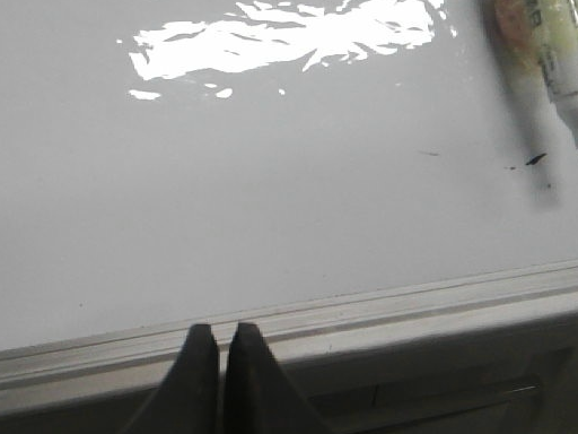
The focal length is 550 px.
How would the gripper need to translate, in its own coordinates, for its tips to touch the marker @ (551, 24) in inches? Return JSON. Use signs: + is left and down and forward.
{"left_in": -4.5, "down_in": -2.5, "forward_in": 4.1}

